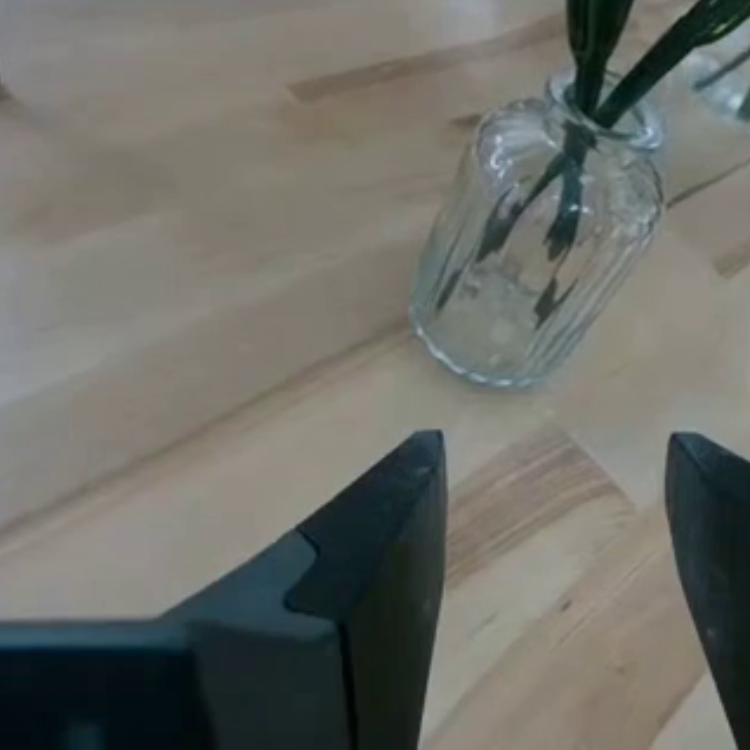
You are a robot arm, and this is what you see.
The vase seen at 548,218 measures 0.057 m across.
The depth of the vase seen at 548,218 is 0.206 m.
